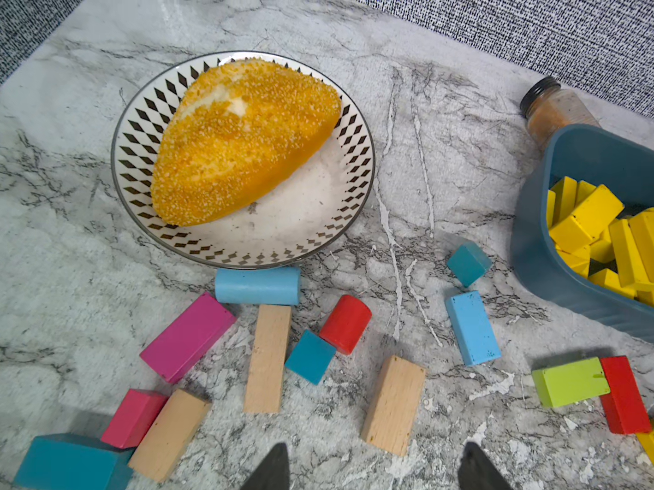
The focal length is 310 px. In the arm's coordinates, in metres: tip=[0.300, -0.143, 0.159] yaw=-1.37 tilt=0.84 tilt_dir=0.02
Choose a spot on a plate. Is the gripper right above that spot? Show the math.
Plate: pixel (306, 212)
Going straight down, the gripper lands at: (332, 424)
Gap right in the picture ≈ -0.030 m
Gap up in the picture ≈ 0.164 m
Picture right, in the arm's axes = (cos(yaw), sin(yaw)) = (cos(-1.37), sin(-1.37)) = (0.199, -0.980)
Picture up, in the arm's axes = (-sin(yaw), cos(yaw)) = (0.980, 0.199)
Move = gap right × picture right + gap up × picture up = -0.030 × (0.199, -0.980) + 0.164 × (0.980, 0.199) = (0.155, 0.062) m
New position = tip + move = (0.300, -0.143) + (0.155, 0.062) = (0.455, -0.081) m
Length of the move = √(0.155² + 0.062²) = 0.167 m
Lined up (within 0.02 m)? 0.167 ≥ 0.02, so no
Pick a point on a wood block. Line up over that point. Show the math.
Wood block: pixel (386, 429)
Going straight down, the gripper lands at: (332, 424)
Gap right in the picture ≈ 0.035 m
Gap up in the picture ≈ -0.001 m
Picture right, in the arm's axes = (cos(yaw), sin(yaw)) = (cos(-1.37), sin(-1.37)) = (0.199, -0.980)
Picture up, in the arm's axes = (-sin(yaw), cos(yaw)) = (0.980, 0.199)
Move = gap right × picture right + gap up × picture up = 0.035 × (0.199, -0.980) + (-0.001) × (0.980, 0.199) = (0.006, -0.034) m
New position = tip + move = (0.300, -0.143) + (0.006, -0.034) = (0.306, -0.177) m
Length of the move = √(0.006² + (-0.034)²) = 0.035 m
Lined up already (within 0.02 m)? 0.035 ≥ 0.02, so no
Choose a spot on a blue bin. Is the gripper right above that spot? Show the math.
Blue bin: pixel (635, 174)
Going straight down, the gripper lands at: (332, 424)
Gap right in the picture ≈ 0.288 m
Gap up in the picture ≈ 0.216 m
Picture right, in the arm's axes = (cos(yaw), sin(yaw)) = (cos(-1.37), sin(-1.37)) = (0.199, -0.980)
Picture up, in the arm's axes = (-sin(yaw), cos(yaw)) = (0.980, 0.199)
Move = gap right × picture right + gap up × picture up = 0.288 × (0.199, -0.980) + 0.216 × (0.980, 0.199) = (0.269, -0.239) m
New position = tip + move = (0.300, -0.143) + (0.269, -0.239) = (0.569, -0.382) m
Length of the move = √(0.269² + (-0.239)²) = 0.360 m
Lined up (within 0.02 m)? 0.360 ≥ 0.02, so no
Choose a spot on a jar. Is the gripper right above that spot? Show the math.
Jar: pixel (552, 108)
Going straight down, the gripper lands at: (332, 424)
Gap right in the picture ≈ 0.216 m
Gap up in the picture ≈ 0.289 m
Picture right, in the arm's axes = (cos(yaw), sin(yaw)) = (cos(-1.37), sin(-1.37)) = (0.199, -0.980)
Picture up, in the arm's axes = (-sin(yaw), cos(yaw)) = (0.980, 0.199)
Move = gap right × picture right + gap up × picture up = 0.216 × (0.199, -0.980) + 0.289 × (0.980, 0.199) = (0.326, -0.154) m
New position = tip + move = (0.300, -0.143) + (0.326, -0.154) = (0.626, -0.297) m
Length of the move = √(0.326² + (-0.154)²) = 0.361 m
Lined up (within 0.02 m)? 0.361 ≥ 0.02, so no
